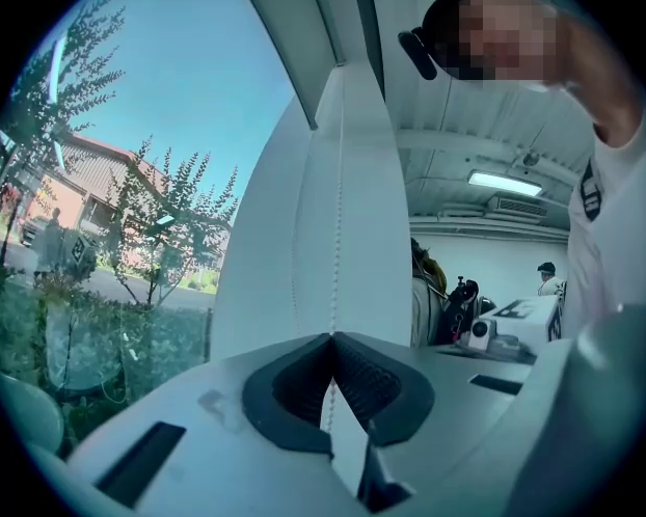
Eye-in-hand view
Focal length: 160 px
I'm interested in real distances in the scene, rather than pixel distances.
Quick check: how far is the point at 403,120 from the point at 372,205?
Approximately 61.0 inches
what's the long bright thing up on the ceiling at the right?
a ceiling light
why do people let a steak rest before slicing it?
so it keeps more of its juices
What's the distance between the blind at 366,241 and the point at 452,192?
Approximately 97.4 inches
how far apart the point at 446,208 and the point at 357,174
Approximately 101.5 inches
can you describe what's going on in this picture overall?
it's a fisheye view from a gripper inside a bright room, with a tall white blind with a beaded chain hanging beside a big window. outside there are shrubs, small trees and a building under a blue sky. a person in a white top with a blurred-out face leans in on the right, and someone in a dark cap is in the background.
